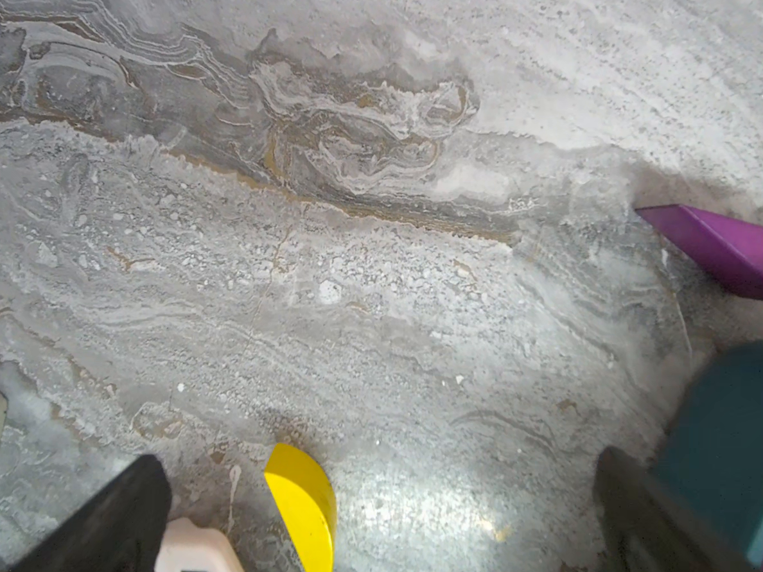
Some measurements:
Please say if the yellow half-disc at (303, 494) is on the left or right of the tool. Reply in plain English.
The yellow half-disc at (303, 494) is positioned to the gripper's left.

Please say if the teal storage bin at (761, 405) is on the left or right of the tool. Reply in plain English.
The teal storage bin at (761, 405) is positioned to the gripper's right.

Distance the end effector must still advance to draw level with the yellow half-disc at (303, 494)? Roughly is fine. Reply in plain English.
The along-axis distance from the fingertips to the yellow half-disc at (303, 494) works out to 0.04 m.

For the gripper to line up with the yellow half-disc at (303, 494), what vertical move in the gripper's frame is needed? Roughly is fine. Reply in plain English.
From the hand camera's perspective, the yellow half-disc at (303, 494) is offset from the gripper centerline by 0.08 m down.

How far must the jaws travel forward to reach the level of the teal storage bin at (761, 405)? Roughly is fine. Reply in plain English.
For the fingertips to be even with the teal storage bin at (761, 405), the arm must advance 0.05 m.

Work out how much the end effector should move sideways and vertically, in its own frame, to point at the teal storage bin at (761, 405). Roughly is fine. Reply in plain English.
To line the gripper up with the teal storage bin at (761, 405) in its own frame, it should move 0.14 m right and 0.04 m down.

